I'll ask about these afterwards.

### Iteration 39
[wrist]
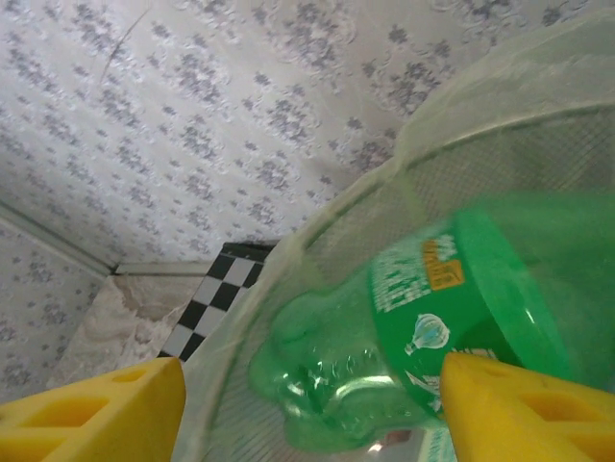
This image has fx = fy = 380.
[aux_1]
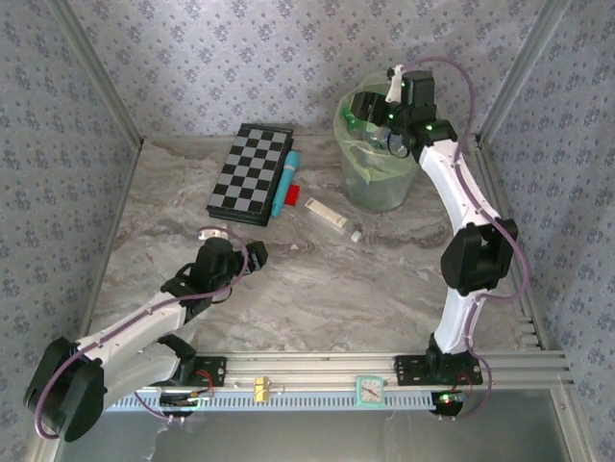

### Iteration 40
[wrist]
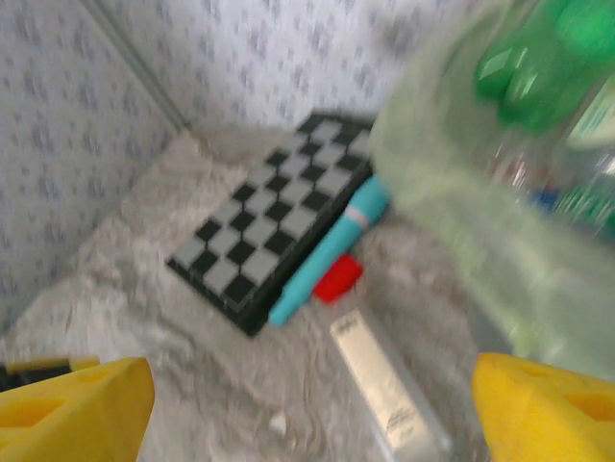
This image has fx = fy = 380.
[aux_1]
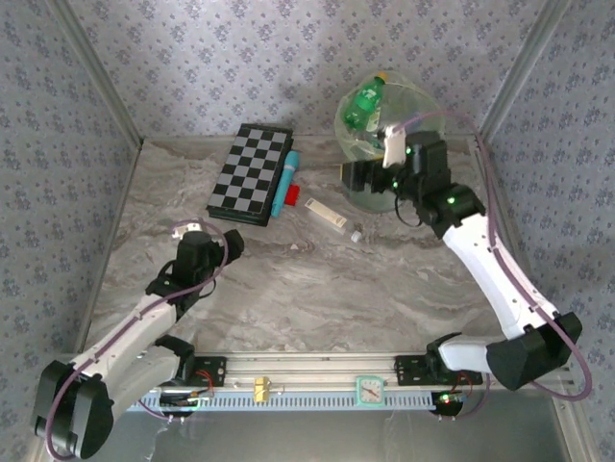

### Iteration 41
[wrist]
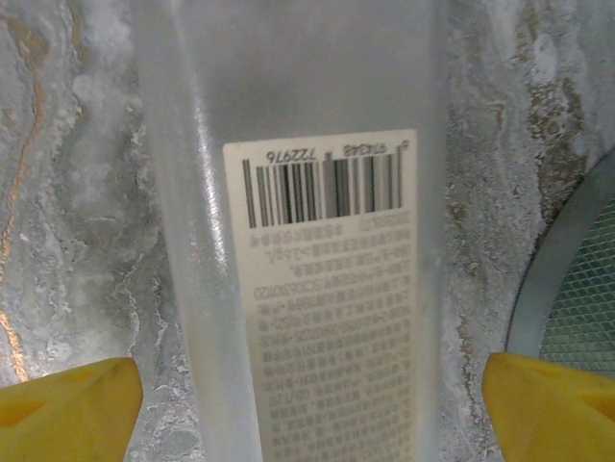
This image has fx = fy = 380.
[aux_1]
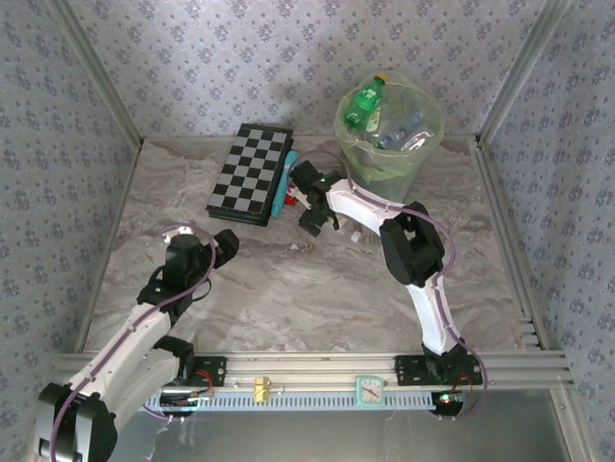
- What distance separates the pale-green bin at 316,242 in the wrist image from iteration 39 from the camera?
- Estimated at 17.6 centimeters.
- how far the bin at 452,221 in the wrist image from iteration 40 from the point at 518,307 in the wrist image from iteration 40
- About 8.0 centimeters apart.
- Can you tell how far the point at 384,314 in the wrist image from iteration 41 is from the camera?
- It's 7.0 centimeters away.
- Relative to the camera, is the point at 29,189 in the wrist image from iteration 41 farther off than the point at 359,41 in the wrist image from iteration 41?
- Yes.
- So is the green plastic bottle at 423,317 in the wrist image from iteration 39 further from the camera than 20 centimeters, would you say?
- No.
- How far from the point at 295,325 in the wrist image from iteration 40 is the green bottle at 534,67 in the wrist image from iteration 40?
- Best guess: 36.1 centimeters.
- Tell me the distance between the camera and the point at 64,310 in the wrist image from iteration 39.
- Its depth is about 74.0 centimeters.
